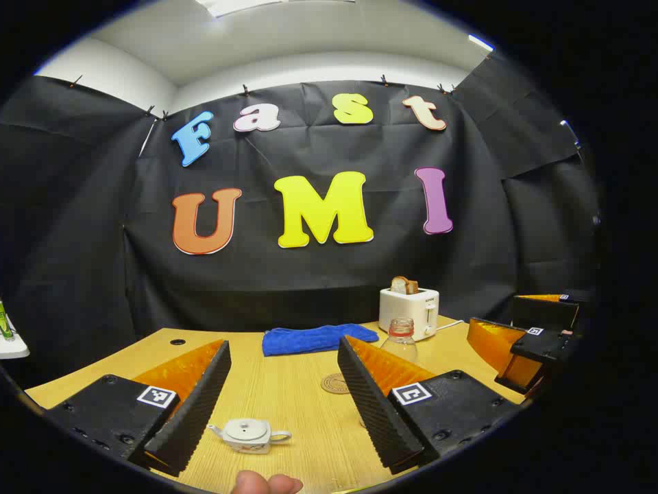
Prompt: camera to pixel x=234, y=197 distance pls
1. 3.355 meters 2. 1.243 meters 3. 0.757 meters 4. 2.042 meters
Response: 3. 0.757 meters

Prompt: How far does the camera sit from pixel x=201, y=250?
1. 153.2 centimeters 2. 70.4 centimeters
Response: 2. 70.4 centimeters

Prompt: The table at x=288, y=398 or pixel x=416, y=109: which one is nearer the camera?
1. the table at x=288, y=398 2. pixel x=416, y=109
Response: 1. the table at x=288, y=398

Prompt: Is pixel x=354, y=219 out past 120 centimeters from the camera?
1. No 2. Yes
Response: 1. No

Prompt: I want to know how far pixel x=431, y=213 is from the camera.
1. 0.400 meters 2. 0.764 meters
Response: 2. 0.764 meters

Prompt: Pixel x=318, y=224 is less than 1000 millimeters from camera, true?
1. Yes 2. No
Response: 1. Yes

